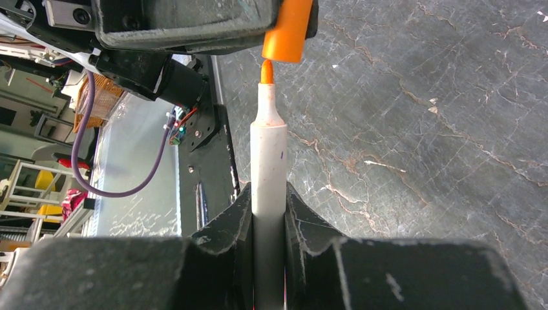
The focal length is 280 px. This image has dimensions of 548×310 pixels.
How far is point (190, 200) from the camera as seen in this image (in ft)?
1.266

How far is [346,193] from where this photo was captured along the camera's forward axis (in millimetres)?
231

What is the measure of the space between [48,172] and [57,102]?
113.1cm

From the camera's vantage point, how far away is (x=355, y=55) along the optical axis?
0.870 ft

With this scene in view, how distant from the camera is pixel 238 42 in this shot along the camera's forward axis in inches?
4.21

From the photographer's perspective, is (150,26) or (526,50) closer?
(150,26)

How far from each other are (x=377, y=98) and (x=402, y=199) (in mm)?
88

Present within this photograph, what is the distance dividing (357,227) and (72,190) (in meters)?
3.501

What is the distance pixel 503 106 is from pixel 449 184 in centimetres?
5.8

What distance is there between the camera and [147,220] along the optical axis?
46.3 cm

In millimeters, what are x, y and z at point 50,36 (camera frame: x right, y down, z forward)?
(-174, -93, 216)

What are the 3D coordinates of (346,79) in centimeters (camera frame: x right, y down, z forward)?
(7.0, -7.3, 26.4)

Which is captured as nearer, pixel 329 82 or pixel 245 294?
pixel 245 294

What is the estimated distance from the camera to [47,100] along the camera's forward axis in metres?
4.335

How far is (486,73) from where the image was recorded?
0.184 meters

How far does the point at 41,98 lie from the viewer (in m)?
4.285
